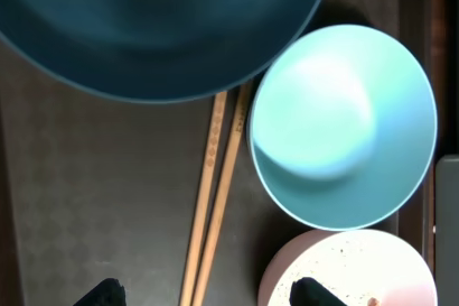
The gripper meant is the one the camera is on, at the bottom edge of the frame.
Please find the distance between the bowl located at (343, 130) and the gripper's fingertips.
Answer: About 7.9 in.
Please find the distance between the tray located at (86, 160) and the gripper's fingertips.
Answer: About 6.4 in.
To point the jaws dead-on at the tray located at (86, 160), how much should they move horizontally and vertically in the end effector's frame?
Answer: Left 3.0 in, then down 1.0 in.
